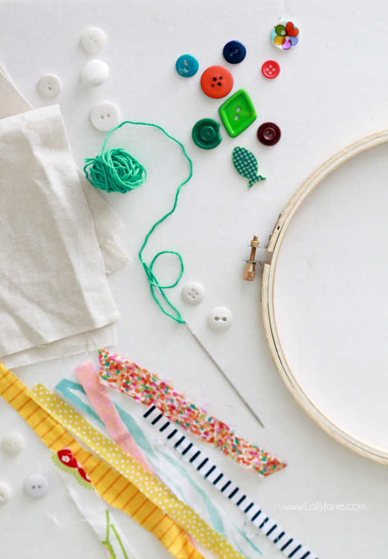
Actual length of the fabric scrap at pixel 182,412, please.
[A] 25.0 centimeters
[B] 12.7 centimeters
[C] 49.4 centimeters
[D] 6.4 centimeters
B

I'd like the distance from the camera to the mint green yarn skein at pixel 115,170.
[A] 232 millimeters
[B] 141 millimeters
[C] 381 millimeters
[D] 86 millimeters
C

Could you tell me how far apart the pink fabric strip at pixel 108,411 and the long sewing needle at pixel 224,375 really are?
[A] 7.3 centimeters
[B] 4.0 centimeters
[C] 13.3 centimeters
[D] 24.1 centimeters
A

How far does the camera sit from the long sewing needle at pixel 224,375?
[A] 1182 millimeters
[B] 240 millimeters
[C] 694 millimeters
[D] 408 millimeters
D

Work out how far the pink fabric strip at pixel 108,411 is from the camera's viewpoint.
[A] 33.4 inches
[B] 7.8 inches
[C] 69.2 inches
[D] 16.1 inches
D

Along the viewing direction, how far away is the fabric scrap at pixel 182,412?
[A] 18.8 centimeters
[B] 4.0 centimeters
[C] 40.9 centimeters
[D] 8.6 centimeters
C

